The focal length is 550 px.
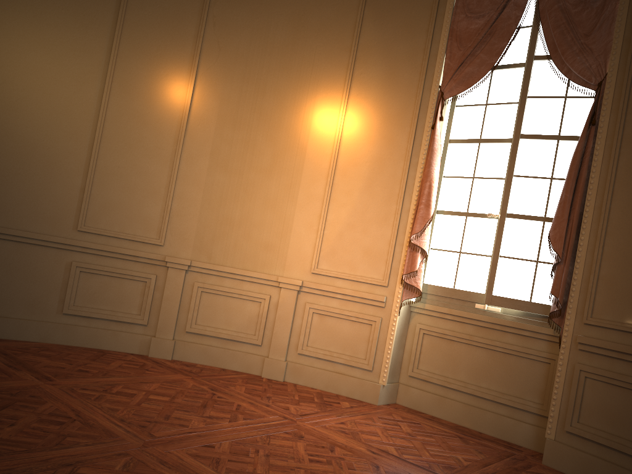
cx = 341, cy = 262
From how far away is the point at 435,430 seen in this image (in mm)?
4009

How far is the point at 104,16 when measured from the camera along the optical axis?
463 cm

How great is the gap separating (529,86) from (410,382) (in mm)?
2565

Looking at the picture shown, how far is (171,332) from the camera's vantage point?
189 inches

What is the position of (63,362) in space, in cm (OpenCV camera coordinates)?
(-204, 74, 402)

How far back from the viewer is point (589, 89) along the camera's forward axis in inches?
151

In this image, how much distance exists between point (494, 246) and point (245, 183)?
2218mm

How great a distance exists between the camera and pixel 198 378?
4299 mm

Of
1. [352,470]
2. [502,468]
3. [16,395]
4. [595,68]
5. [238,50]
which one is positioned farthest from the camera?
[238,50]

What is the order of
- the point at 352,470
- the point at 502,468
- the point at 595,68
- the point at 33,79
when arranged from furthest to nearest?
the point at 33,79, the point at 595,68, the point at 502,468, the point at 352,470

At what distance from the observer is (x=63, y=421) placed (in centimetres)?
282

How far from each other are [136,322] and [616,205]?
3878mm

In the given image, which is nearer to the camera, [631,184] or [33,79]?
[631,184]

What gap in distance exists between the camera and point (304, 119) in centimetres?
488

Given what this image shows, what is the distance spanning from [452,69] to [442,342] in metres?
2.25

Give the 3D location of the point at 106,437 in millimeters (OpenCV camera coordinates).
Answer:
(-1161, 865, 2707)

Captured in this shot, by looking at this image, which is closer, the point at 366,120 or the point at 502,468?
the point at 502,468

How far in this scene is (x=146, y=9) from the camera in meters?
4.75

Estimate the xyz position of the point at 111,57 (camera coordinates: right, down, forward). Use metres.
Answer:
(-1.95, -1.74, 4.65)

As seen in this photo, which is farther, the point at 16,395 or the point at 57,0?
the point at 57,0

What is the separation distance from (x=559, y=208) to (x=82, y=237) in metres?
3.81

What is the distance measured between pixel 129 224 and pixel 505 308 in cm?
323

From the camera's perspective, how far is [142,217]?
15.7ft
